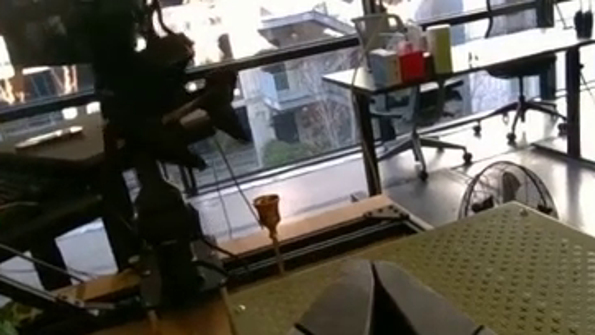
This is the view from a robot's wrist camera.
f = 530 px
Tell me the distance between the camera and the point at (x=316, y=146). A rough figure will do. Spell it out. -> three hundred ninety-two centimetres
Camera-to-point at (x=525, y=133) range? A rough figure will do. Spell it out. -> three hundred eighty-eight centimetres
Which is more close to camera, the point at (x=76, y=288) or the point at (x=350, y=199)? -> the point at (x=76, y=288)
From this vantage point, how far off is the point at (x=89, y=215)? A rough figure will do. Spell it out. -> one hundred twenty-one centimetres
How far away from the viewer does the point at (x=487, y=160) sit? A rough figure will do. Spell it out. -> three hundred fifty-nine centimetres
